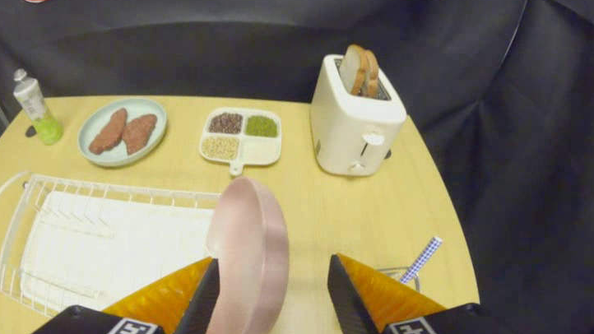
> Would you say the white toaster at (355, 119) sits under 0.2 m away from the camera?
Nope.
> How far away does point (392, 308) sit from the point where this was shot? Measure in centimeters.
9.0 cm.
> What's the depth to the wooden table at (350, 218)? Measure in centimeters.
44.7 cm.
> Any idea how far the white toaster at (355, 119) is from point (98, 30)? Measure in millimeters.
662 mm.
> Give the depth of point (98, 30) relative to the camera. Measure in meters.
0.432 m.
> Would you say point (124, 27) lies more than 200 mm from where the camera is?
Yep.
